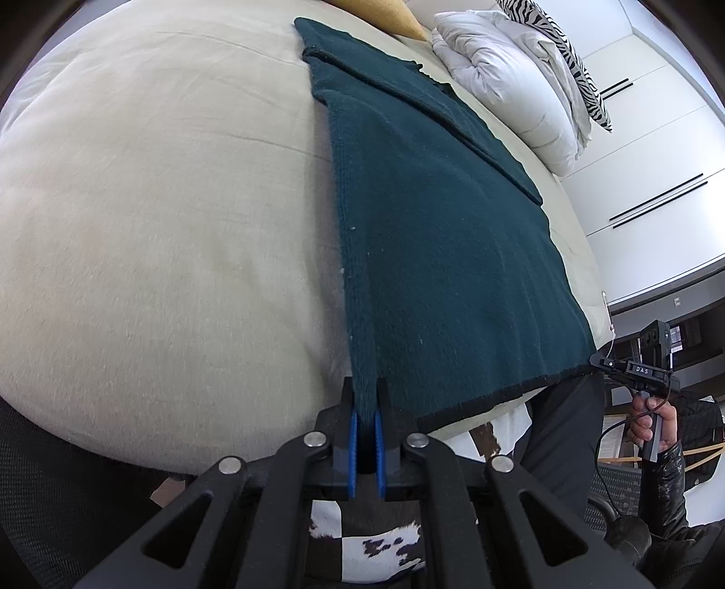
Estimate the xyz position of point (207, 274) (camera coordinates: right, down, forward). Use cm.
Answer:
(-6.5, -1.5, 10.2)

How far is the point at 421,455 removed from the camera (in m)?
0.070

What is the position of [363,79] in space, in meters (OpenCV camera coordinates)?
(0.000, -0.245, 0.218)

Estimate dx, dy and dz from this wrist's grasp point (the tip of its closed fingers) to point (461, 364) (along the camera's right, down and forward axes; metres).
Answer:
(0.063, 0.000, 0.038)

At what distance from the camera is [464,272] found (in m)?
0.198

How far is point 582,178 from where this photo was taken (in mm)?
1331

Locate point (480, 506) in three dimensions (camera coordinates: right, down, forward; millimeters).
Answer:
(34, 57, 60)

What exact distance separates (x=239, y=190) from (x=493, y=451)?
31.2cm

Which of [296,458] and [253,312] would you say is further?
[253,312]

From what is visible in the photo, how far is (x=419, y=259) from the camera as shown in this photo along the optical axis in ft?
0.577

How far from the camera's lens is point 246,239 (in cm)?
11.6

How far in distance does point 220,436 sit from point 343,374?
0.062m

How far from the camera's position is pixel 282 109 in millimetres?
149

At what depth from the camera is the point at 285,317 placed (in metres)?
0.117

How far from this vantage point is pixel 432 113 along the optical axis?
0.269 meters

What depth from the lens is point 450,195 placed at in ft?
0.745

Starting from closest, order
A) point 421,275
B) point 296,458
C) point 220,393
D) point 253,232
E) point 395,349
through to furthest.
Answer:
1. point 296,458
2. point 220,393
3. point 253,232
4. point 395,349
5. point 421,275

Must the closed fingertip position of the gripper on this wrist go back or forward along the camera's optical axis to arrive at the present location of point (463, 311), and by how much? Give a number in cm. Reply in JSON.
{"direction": "forward", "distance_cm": 5.5}

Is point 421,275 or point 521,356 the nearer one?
point 421,275

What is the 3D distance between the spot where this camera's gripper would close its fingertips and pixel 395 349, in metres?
0.025

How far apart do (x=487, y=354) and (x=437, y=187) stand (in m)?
0.147

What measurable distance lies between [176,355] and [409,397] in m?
0.111

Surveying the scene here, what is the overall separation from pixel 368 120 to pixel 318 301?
0.520 ft

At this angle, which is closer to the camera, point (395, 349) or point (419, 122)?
point (395, 349)

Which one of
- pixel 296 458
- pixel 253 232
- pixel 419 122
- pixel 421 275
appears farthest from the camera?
pixel 419 122

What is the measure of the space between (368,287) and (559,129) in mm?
944

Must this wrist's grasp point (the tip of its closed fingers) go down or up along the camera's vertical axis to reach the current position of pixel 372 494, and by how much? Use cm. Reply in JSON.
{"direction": "down", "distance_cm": 8.8}
